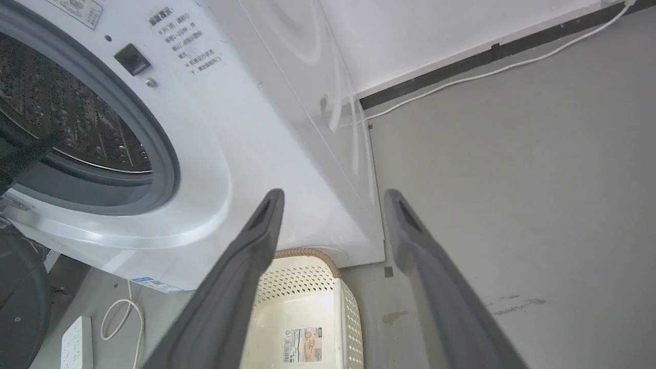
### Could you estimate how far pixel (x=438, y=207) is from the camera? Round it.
~52 cm

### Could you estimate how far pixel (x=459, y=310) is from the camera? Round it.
~6 cm

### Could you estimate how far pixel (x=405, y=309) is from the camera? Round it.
~43 cm

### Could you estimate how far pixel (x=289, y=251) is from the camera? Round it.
~42 cm

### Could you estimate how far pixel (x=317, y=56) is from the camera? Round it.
~41 cm

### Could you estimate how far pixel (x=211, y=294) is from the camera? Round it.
~6 cm

